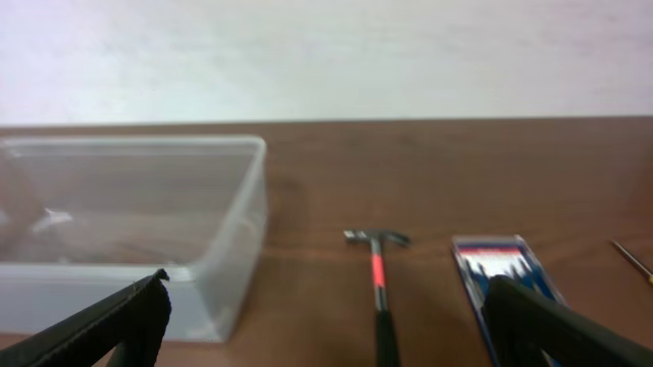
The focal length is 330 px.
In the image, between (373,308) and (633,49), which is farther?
(633,49)

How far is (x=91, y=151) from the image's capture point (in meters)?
0.37

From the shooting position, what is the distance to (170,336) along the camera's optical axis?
262 millimetres

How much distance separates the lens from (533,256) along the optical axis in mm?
322

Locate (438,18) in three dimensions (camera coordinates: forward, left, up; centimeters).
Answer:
(51.6, -18.0, 25.6)

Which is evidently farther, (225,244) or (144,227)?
(144,227)

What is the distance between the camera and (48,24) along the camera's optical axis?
538mm

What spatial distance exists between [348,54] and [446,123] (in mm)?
212

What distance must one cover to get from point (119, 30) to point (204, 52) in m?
0.14

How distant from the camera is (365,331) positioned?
0.882 feet

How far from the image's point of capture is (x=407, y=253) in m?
0.34

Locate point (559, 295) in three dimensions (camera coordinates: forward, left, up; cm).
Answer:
(28.8, -20.7, -9.9)

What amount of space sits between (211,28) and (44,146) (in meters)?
0.29

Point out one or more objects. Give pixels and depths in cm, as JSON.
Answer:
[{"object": "single screwdriver", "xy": [632, 258], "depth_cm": 31.7}, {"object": "small hammer", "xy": [378, 275], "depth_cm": 30.5}]

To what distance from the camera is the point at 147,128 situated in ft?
2.02

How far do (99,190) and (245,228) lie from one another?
0.23m

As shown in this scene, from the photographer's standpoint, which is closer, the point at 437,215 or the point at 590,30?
the point at 437,215

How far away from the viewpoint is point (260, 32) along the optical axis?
52.4cm
